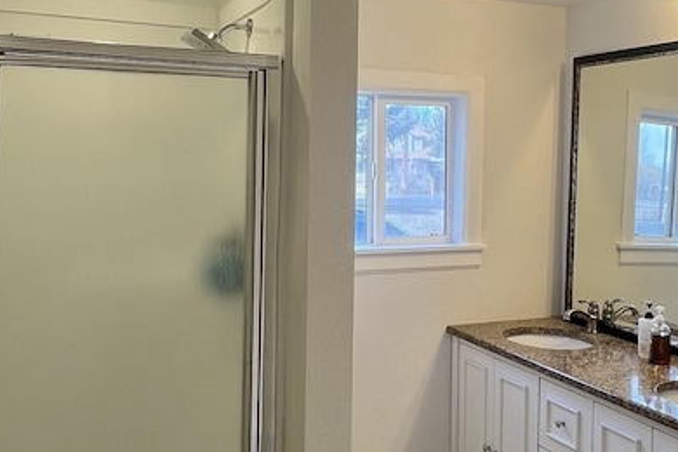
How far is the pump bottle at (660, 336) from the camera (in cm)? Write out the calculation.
Opposite edges: (661, 306), (659, 366)
Physical size ≈ 21.6 cm
Apparent size = sqrt((661 - 659)^2 + (366 - 306)^2) = 60 px
Focal length ≈ 800 px
Distance = focal length * physical size / apparent size = 800 * 21.6 / 60 = 288.0 cm
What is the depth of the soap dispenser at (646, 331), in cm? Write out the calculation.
Opposite edges: (648, 302), (641, 360)
Physical size ≈ 22.0 cm
Apparent size = sqrt((648 - 641)^2 + (360 - 302)^2) = 58 px
Distance = focal length * physical size / apparent size = 800 * 22.0 / 58 = 303.4 cm
